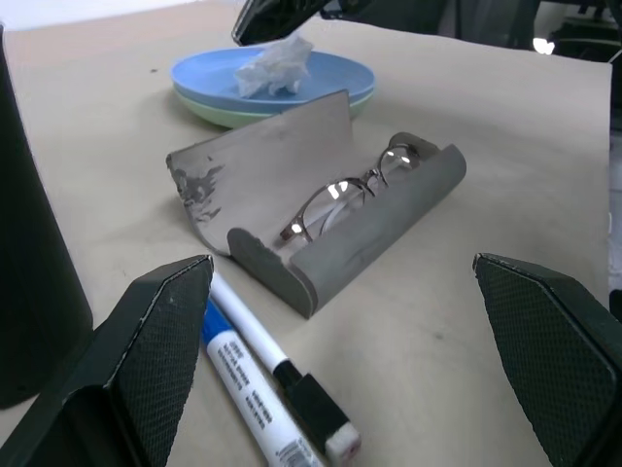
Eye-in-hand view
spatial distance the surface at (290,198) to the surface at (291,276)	7.9 centimetres
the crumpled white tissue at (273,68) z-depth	31.9 centimetres
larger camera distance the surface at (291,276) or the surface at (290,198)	the surface at (290,198)
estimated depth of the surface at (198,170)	19.1 centimetres
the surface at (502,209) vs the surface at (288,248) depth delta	3.3 centimetres
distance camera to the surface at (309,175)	24.0 centimetres
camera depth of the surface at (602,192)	25.9 centimetres
